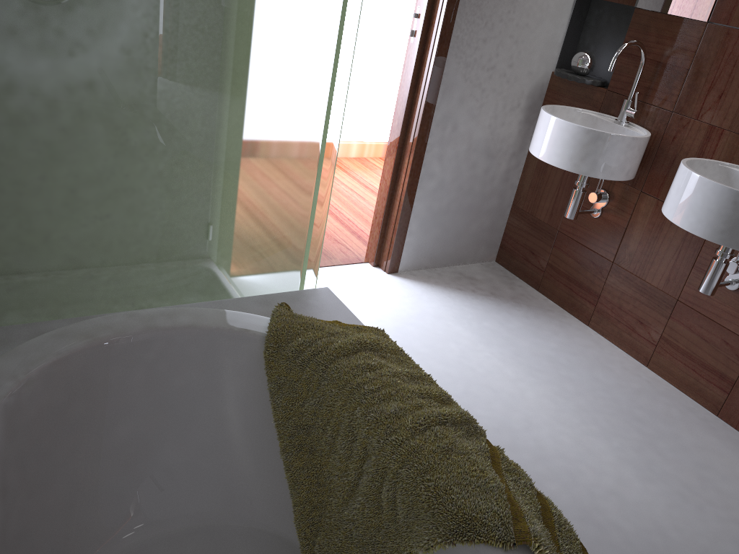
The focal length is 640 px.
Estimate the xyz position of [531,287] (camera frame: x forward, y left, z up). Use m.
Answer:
(3.07, -0.78, -0.05)

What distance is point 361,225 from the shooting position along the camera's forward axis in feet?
11.0

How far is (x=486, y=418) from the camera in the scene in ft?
6.90

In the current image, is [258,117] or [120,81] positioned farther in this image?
[258,117]

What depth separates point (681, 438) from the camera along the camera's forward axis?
2.20 m

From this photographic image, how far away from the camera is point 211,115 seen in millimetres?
1369

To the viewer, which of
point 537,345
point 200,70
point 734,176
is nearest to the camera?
point 200,70

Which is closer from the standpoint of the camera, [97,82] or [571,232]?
[97,82]

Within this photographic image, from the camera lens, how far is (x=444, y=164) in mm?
2778

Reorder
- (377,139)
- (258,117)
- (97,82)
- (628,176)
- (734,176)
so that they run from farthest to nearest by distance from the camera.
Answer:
(377,139)
(628,176)
(734,176)
(258,117)
(97,82)

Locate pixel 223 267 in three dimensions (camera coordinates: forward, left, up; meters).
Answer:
(1.57, 0.36, 0.02)

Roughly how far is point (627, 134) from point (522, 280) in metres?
0.90

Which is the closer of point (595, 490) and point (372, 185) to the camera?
point (595, 490)

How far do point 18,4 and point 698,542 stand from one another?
80.9 inches

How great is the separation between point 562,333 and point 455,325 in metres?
0.48

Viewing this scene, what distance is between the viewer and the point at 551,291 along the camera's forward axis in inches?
117

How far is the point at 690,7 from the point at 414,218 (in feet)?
4.27

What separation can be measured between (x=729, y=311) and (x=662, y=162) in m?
0.61

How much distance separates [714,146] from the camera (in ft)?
7.46

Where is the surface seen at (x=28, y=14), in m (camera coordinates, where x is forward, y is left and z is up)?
(1.12, 0.59, 0.46)

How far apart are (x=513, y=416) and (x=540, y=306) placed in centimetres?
89

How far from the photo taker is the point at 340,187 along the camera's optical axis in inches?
150

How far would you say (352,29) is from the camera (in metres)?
1.44
